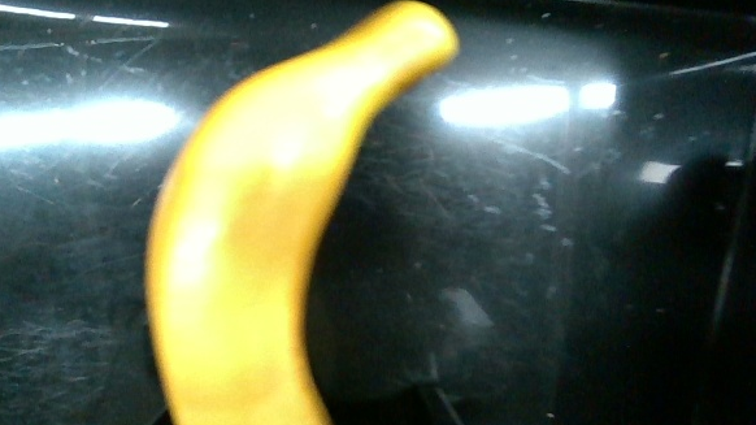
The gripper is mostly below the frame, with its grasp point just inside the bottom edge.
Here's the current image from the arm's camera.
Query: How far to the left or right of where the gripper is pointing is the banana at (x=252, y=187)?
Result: From here, 0.4 inches left.
